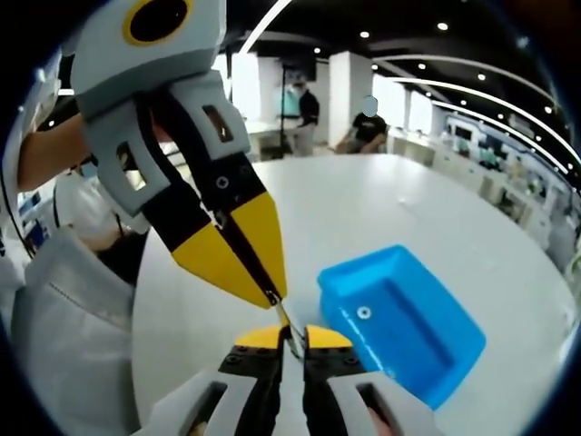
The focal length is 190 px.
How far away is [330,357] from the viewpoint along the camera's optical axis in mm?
70

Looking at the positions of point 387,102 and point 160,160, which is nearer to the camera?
point 160,160

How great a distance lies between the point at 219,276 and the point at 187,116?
0.246 feet

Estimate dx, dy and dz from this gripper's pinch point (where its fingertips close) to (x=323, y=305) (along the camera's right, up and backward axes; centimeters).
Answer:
(2.9, -2.0, -7.0)

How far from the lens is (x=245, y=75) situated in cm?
256.2

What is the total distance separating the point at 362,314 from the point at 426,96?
5973mm

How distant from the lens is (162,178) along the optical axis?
0.215 ft

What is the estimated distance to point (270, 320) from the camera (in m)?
0.199

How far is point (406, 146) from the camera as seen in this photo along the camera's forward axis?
223.0 cm

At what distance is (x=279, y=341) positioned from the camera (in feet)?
0.277

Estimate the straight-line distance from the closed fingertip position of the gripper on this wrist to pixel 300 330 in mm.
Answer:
80

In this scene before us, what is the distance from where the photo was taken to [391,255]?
22.1cm

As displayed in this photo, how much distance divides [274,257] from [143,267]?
300 millimetres

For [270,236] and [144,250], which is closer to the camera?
[270,236]

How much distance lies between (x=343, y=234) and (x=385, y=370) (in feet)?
0.762

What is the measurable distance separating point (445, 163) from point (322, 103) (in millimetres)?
2589

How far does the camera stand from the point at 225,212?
8.1cm

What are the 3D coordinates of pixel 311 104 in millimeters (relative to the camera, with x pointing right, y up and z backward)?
(205, 1379, -1786)

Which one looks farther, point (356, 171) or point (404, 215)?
point (356, 171)

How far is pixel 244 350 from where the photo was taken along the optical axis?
0.243ft

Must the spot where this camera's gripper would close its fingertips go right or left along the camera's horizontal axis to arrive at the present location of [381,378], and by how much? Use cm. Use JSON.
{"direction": "right", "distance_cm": 2.9}

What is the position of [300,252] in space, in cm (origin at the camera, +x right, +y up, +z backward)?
(1.2, -3.4, -29.4)

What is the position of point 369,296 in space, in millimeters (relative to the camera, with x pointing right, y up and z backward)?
(97, -85, -221)

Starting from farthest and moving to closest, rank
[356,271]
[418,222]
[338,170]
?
[338,170] > [418,222] > [356,271]

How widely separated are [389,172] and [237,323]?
71.9 cm

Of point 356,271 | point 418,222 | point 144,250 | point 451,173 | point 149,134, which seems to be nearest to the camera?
point 149,134

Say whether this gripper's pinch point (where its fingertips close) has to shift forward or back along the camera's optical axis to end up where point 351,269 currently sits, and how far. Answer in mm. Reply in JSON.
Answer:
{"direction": "forward", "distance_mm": 76}
